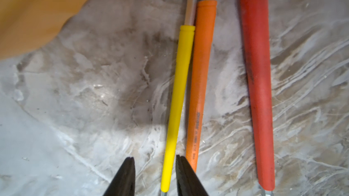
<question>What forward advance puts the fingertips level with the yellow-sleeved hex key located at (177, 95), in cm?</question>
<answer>2.5</answer>
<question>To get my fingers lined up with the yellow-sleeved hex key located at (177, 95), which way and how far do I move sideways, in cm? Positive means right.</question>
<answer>+1.5</answer>
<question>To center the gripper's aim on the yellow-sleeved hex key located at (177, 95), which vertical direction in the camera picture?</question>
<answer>up</answer>
